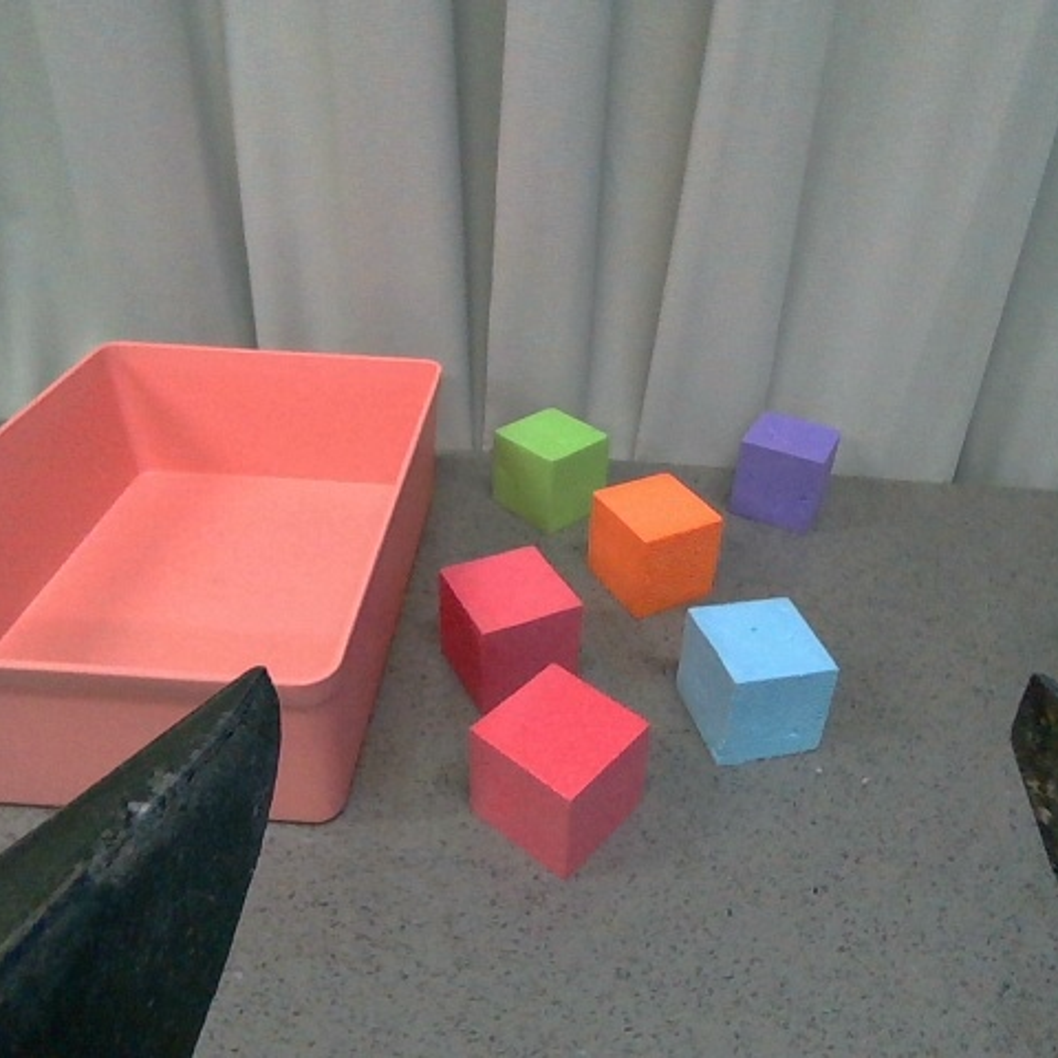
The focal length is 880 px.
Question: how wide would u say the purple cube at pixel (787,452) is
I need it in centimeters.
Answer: 6.4

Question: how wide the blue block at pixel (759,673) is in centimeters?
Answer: 8.7

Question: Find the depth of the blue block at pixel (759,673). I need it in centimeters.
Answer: 43.6

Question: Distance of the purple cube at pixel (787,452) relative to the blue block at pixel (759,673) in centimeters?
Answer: 24.0

